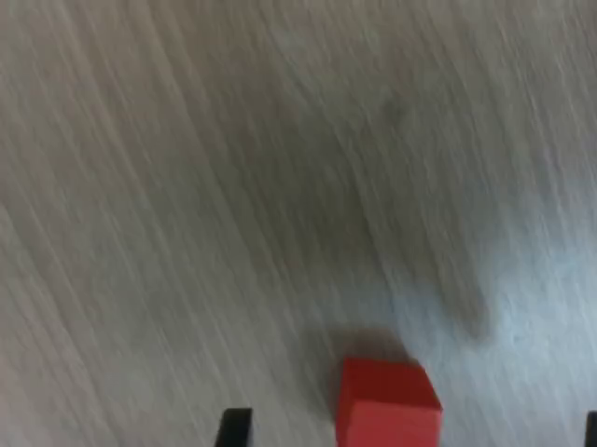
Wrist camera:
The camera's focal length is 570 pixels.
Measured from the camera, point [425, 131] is one hundred sixty-four millimetres away.
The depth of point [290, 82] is one hundred sixty millimetres.
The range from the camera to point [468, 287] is one hundred seventy-six millimetres.
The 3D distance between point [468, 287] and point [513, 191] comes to thirty-two millimetres.
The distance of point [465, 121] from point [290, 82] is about fifty-one millimetres.
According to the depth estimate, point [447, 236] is one hundred seventy-two millimetres from the camera.
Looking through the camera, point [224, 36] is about one hundred fifty-six millimetres away.
